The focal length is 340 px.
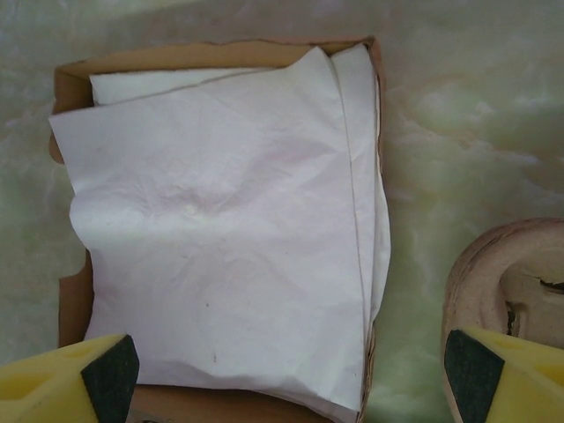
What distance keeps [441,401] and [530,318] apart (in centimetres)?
7.7

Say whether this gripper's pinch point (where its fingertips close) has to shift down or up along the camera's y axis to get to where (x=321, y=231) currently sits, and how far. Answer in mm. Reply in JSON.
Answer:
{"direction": "up", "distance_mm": 26}

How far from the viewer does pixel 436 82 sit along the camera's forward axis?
0.20 metres

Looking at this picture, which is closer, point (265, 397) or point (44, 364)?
point (44, 364)

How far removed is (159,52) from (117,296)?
0.17 meters

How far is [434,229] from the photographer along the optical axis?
20.2cm

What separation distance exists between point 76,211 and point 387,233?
21.2 centimetres

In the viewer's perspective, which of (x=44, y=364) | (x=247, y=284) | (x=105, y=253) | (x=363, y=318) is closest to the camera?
(x=44, y=364)

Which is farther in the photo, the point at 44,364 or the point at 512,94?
the point at 512,94

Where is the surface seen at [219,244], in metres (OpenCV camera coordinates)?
(-0.040, 0.020, 0.213)

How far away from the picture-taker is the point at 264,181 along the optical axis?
203mm

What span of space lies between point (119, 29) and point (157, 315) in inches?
8.91

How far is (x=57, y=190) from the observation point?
0.30 m

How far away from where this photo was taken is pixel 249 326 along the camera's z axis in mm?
208

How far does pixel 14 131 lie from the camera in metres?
0.31

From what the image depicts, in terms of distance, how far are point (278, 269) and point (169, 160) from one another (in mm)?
102

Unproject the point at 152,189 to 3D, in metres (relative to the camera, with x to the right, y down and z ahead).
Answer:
(-0.088, -0.015, 0.228)

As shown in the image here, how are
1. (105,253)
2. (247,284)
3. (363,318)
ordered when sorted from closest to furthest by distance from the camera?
1. (363,318)
2. (247,284)
3. (105,253)

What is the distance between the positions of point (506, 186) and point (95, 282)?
0.917 feet

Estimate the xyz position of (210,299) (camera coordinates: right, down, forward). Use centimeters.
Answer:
(-4.7, 5.5, 21.6)

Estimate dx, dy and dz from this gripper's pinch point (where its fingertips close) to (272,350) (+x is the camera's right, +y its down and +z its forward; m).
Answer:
(-0.009, 0.046, 0.111)

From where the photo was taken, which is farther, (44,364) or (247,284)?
(247,284)

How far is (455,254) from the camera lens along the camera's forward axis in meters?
0.20

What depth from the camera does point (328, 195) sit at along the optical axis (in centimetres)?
18.8

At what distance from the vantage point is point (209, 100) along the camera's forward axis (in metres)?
0.22

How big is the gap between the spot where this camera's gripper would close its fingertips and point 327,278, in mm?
100

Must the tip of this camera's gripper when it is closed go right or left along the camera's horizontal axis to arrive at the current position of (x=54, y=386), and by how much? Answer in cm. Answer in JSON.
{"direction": "left", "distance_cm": 4.5}
